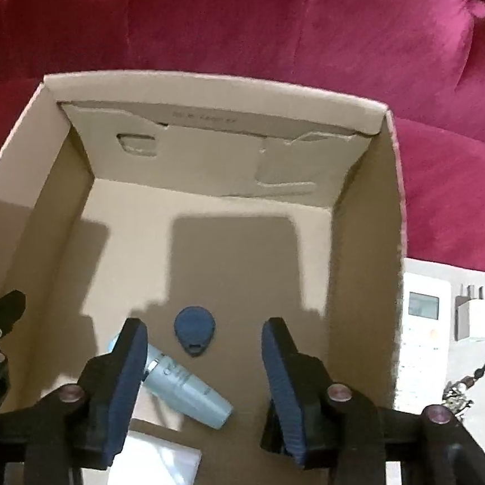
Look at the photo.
Input: After swapping the positions of the white remote and the pale blue bottle at pixel (181, 382) in an editor, which side of the white remote is the pale blue bottle at pixel (181, 382) on, right or left?
Output: right
Input: The gripper is over the white remote and must go to the blue key fob. Which way across the image should it move, left or right?
Output: left
Input: Suppose the picture is rotated 270 degrees clockwise. Is the white packet at pixel (156, 471) then in the top or bottom half?
Output: bottom
Input: Which way should the wrist shift in the image, left or right, to go from hovering above the blue key fob to hovering above the white charger plug?
Output: right
